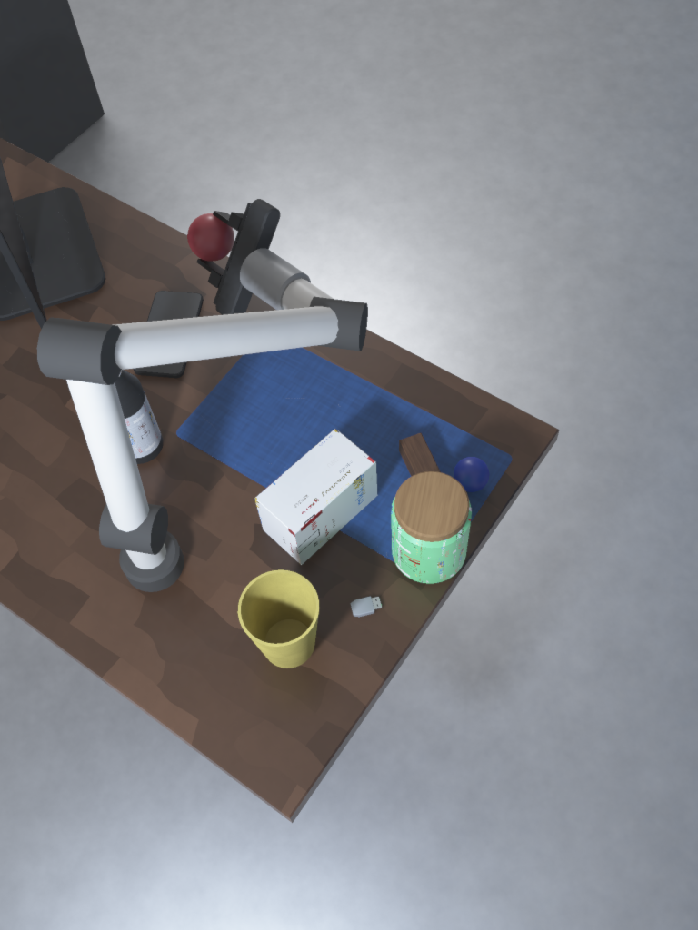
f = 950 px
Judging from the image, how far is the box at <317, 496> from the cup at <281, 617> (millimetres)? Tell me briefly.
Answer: I'd say 143 mm.
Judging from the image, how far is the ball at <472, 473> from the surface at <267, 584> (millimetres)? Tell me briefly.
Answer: I'd say 282 mm.
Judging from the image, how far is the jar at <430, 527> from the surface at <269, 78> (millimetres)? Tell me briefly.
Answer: I'd say 1918 mm.
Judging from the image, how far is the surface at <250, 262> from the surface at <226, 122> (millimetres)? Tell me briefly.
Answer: I'd say 1541 mm.
